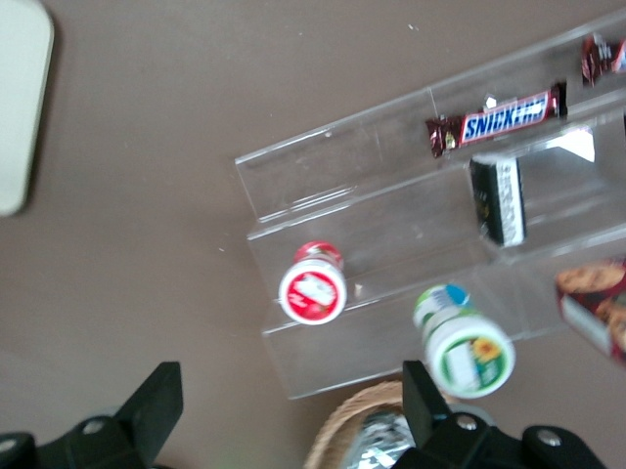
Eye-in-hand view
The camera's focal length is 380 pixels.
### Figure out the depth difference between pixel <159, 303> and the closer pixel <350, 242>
123 millimeters.

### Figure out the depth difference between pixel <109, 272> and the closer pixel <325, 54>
83 millimeters.

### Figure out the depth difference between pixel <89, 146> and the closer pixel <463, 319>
207 millimeters.

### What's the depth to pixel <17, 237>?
Somewhere near 507 millimeters.

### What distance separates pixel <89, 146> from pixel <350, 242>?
Straight line: 351 millimeters.

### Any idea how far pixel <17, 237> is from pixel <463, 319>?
568 millimeters or so.

